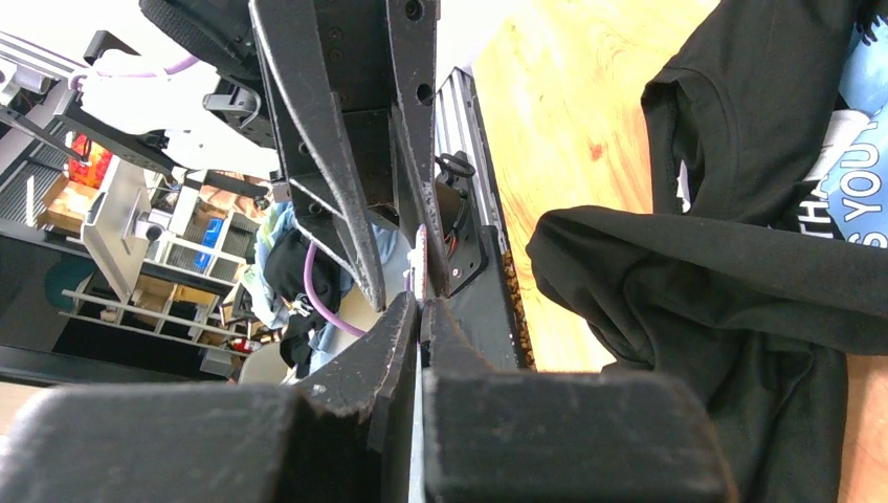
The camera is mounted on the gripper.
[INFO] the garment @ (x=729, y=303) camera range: 21.1 cm
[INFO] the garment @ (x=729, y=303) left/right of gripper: right
